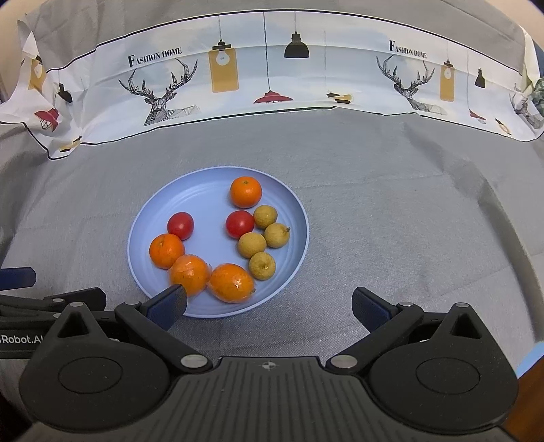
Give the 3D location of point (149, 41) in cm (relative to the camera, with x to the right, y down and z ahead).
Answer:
(-27.4, -42.6, 41.3)

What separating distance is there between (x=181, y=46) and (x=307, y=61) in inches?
11.60

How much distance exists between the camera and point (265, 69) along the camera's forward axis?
512 mm

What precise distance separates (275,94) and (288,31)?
165 millimetres

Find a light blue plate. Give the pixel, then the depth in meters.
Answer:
(204, 194), 0.328 meters

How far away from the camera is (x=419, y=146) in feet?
1.289

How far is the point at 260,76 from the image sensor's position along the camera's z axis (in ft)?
1.708

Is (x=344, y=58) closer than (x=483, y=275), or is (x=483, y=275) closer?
(x=483, y=275)

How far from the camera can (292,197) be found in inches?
11.63

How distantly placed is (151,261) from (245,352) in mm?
146

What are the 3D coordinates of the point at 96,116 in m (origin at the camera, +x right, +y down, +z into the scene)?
(-0.445, -0.287, 0.494)

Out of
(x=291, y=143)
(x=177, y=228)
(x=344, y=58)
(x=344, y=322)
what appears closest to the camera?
(x=344, y=322)

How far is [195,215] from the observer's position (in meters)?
0.309

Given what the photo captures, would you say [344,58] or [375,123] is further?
[344,58]

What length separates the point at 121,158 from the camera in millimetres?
395

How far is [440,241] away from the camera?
28.0 cm

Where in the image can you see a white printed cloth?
(272,68)

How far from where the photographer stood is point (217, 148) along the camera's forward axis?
398 mm

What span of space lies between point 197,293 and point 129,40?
575mm
